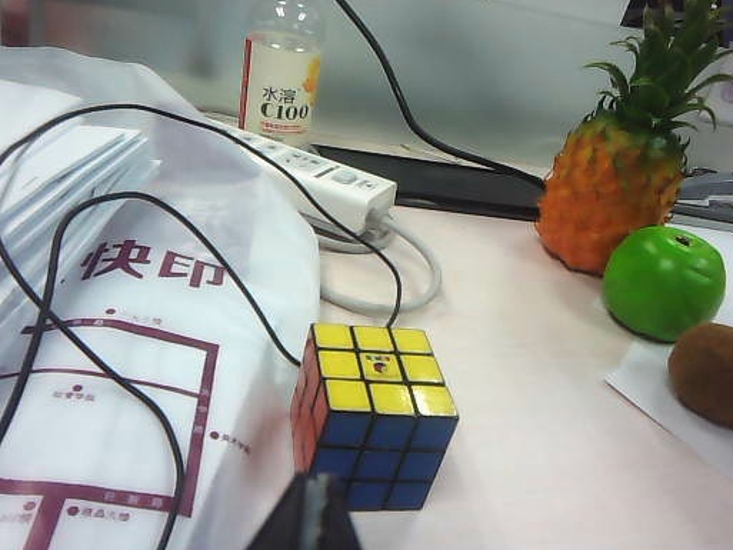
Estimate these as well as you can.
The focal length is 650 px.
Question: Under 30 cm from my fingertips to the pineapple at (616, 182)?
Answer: No.

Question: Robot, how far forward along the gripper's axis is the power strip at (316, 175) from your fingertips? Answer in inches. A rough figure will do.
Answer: 15 in.

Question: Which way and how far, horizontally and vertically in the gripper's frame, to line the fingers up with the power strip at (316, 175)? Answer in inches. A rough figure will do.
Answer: 2 in to the left, 5 in down.

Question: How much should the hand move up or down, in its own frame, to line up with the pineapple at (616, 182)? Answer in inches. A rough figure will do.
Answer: 5 in down.

